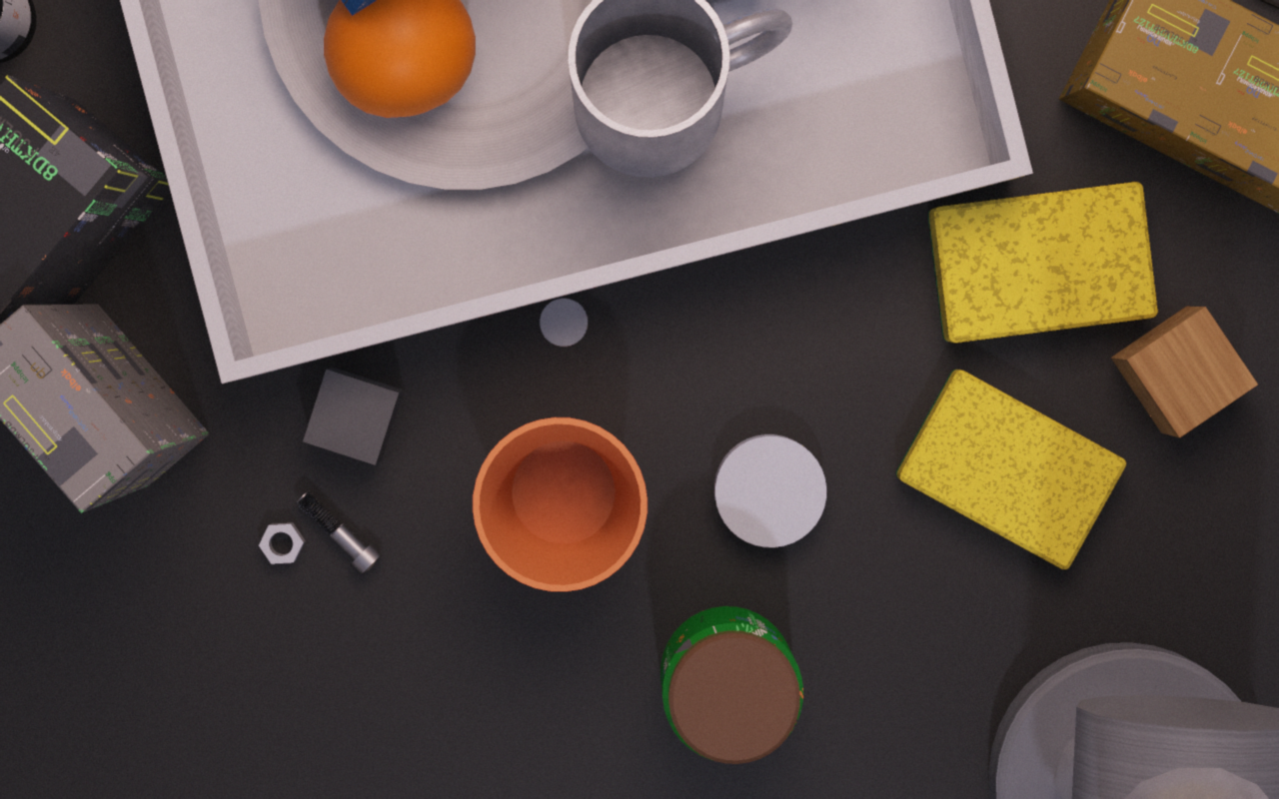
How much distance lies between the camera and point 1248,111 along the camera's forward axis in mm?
1342

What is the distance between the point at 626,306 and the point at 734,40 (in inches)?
6.91

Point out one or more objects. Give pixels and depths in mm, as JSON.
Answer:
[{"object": "coin", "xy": [564, 322], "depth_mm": 1423}, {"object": "nut", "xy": [272, 552], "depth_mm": 1418}]

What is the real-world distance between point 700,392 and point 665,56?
17.0 centimetres

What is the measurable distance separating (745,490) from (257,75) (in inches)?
12.65

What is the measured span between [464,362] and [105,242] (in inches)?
7.42

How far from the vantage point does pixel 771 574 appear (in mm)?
1430

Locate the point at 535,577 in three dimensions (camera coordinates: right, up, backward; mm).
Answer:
(-50, -85, -1348)

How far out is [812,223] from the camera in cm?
134.9

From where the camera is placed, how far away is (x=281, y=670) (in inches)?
56.31

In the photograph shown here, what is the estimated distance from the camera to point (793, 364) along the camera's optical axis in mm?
1427

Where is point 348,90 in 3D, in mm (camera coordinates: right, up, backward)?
(-140, 149, -1360)

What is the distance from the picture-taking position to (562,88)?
1.409m

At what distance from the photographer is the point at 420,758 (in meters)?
1.432

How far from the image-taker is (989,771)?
1.428 m
